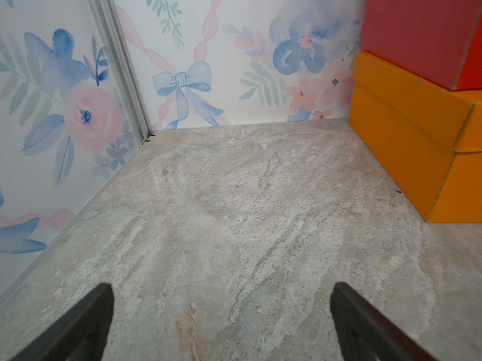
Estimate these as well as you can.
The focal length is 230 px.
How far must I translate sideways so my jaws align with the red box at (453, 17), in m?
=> right 0.183 meters
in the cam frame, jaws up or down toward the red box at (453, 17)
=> up
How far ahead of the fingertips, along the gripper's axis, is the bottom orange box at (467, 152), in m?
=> 0.109 meters
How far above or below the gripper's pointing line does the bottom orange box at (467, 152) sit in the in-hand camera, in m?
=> up 0.010 meters
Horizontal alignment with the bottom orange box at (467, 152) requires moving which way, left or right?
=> right
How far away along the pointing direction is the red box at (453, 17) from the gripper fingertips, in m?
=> 0.149 meters
